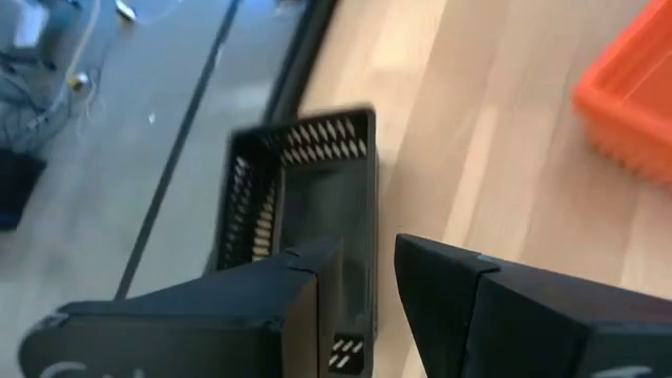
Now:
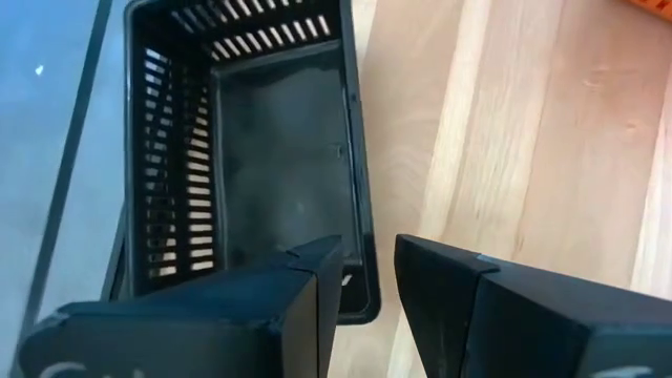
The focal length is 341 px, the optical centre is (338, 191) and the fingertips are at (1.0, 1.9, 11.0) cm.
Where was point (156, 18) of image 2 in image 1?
[249, 140]
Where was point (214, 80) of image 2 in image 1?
[281, 177]
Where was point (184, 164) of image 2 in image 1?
[253, 232]
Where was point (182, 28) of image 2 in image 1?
[264, 146]
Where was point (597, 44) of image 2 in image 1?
[577, 177]
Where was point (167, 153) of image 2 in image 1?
[242, 224]
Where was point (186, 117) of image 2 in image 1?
[259, 199]
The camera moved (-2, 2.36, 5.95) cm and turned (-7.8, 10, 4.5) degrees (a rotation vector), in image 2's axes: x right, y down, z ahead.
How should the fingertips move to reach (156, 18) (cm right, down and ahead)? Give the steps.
Same point in image 1: (249, 140)
Lens distortion: small
With the camera's turn undone = (249, 140) rotated by (7.8, -10, -4.5) degrees = (172, 96)
Shift in y = 96 − 18 = 78 px
Pixels from centre = 96 − 191 = -95 px
Depth = (focal length × move down − pixels from centre × move ahead) ÷ shift = (341 × 2.36 − (-95) × 5.95) ÷ 78 = (804.76 − (-565.25)) ÷ 78 = 1370.01 ÷ 78 = 17.6 cm
Right of the camera ≈ -9.5 cm
Down from the camera ≈ -9.1 cm
From the fingertips = (right, down, depth) − fingertips = (-9.5, -9.1, 17.6) − (1.0, 1.9, 11.0) = (-10.5, -11.0, 6.6) cm
Between the fingers? no
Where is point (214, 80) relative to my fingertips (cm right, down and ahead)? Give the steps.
Same point in image 1: (281, 177)
Lens distortion: small
With the camera's turn undone = (281, 177) rotated by (7.8, -10, -4.5) degrees = (213, 135)
Shift in y = 135 − 80 = 55 px
Pixels from centre = 135 − 191 = -56 px
Depth = (focal length × move down − pixels from centre × move ahead) ÷ shift = (341 × 2.36 − (-56) × 5.95) ÷ 55 = (804.76 − (-333.2)) ÷ 55 = 1137.96 ÷ 55 = 20.7 cm
Right of the camera = (x − centre x) × depth ÷ focal length = (214 − 338) × 20.7 ÷ 341 = -7.5 cm
Down from the camera = (y − centre y) × depth ÷ focal length = (80 − 191) × 20.7 ÷ 341 = -6.7 cm
From the fingertips = (right, down, depth) − fingertips = (-7.5, -6.7, 20.7) − (1.0, 1.9, 11.0) = (-8.5, -8.6, 9.7) cm
Between the fingers? no
